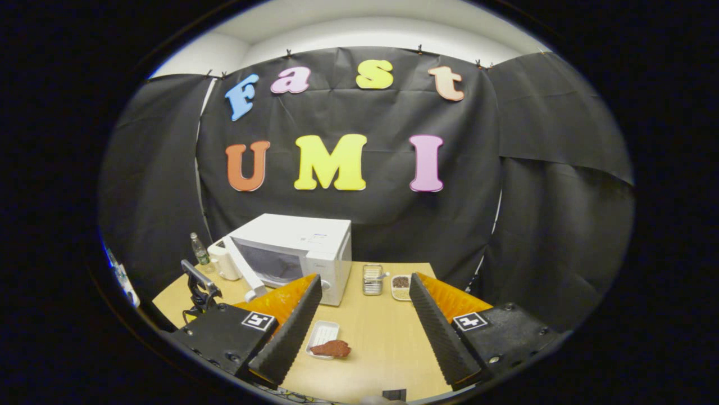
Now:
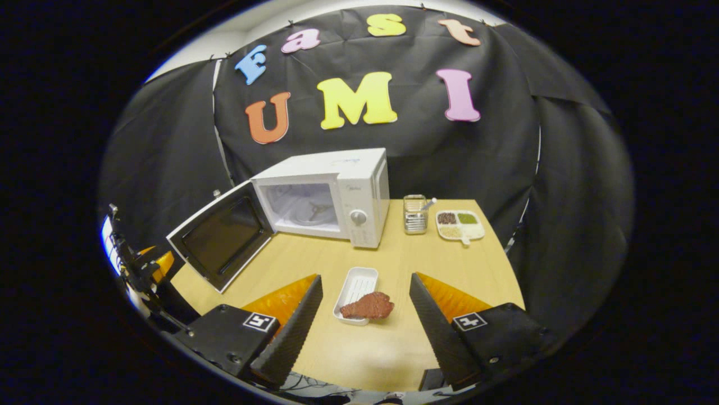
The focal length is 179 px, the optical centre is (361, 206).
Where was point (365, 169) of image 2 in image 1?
[331, 250]
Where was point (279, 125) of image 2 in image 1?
[255, 175]
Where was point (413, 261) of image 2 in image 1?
[369, 317]
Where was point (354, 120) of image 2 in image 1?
[325, 184]
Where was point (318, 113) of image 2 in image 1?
[293, 171]
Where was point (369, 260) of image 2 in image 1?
[332, 314]
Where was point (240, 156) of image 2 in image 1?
[215, 196]
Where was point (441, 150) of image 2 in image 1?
[402, 217]
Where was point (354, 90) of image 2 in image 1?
[329, 152]
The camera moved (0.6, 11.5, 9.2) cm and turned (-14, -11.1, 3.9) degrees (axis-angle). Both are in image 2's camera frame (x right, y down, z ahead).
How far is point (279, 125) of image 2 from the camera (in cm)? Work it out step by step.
In image 1: (255, 175)
Lens distortion: too large to triangulate
Estimated depth ≈ 77.3 cm
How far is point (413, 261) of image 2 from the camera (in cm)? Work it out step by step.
In image 1: (369, 317)
Lens distortion: too large to triangulate
Estimated depth ≈ 42.0 cm
